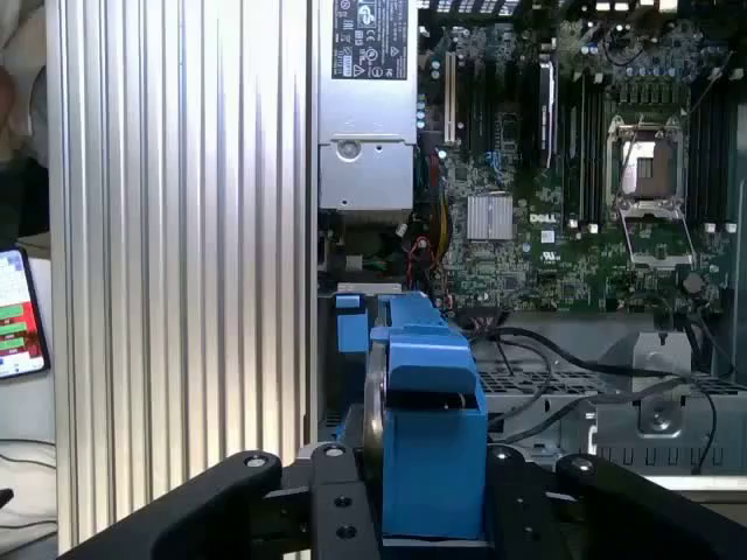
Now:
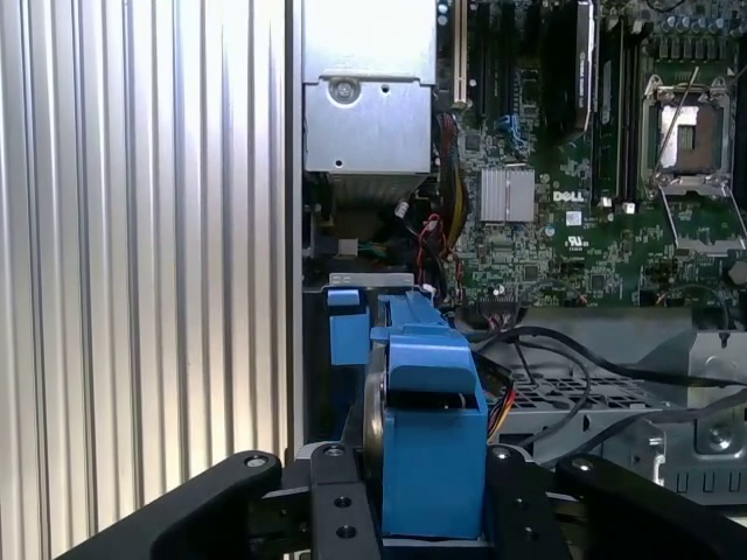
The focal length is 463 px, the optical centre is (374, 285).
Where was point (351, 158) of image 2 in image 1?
[354, 198]
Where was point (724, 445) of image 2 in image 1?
[664, 426]
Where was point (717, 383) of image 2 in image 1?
[657, 374]
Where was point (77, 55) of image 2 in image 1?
[142, 106]
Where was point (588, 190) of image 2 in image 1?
[560, 213]
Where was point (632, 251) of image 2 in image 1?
[598, 264]
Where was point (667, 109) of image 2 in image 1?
[627, 144]
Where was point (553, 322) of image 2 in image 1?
[531, 324]
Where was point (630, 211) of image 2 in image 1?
[594, 231]
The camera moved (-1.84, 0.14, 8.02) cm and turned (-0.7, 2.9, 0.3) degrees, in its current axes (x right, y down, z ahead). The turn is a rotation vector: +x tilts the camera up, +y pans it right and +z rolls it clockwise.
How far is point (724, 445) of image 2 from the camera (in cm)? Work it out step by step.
Match in image 1: (664, 426)
Lens distortion: small
Without the rotation = (664, 426) rotated by (0.7, -2.9, -0.3) degrees = (632, 414)
Parallax in x = 632 - 724 = -92 px
Pixels from centre = 632 - 374 = 258 px
Depth = (focal length * move right - pixels from centre * move ahead) / parallax = (463 * (-1.84) - 258 * 8.02) / (-92) = (-851.92 - 2069.16) / (-92) = -2921.08 / (-92) = 31.8 cm
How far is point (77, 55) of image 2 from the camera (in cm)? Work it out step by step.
Match in image 1: (142, 106)
Lens distortion: small
Without the rotation = (142, 106) rotated by (0.7, -2.9, -0.3) degrees = (110, 96)
Parallax in y = 96 - 55 = 41 px
Pixels from centre = 96 - 285 = -189 px
Depth = (focal length * move down - pixels from centre * move ahead) / parallax = (463 * 0.14 - (-189) * 8.02) / 41 = (64.82 - (-1515.78)) / 41 = 1580.6 / 41 = 38.6 cm
